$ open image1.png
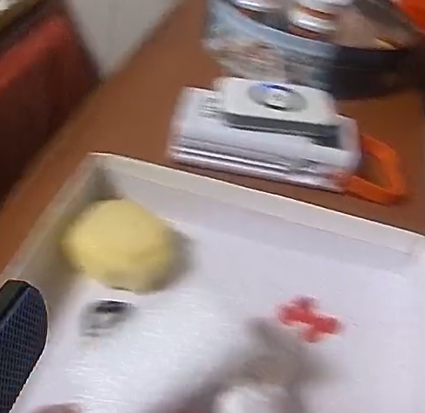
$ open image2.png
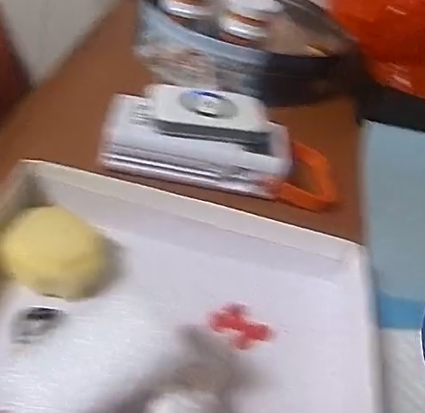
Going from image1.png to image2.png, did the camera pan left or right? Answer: Right
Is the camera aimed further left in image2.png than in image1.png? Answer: No
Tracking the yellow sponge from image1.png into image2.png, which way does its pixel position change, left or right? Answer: Left
